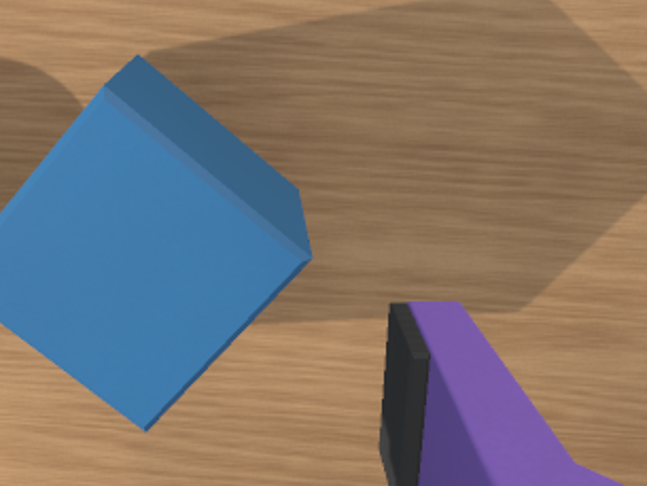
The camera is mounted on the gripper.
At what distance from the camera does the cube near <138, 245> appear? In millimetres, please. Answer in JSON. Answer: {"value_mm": 147}
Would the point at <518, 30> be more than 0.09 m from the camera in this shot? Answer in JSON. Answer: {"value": true}
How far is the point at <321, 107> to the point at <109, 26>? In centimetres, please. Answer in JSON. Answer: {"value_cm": 5.2}
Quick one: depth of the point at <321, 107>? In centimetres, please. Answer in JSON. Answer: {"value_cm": 19.1}
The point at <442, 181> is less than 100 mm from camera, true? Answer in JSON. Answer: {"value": false}
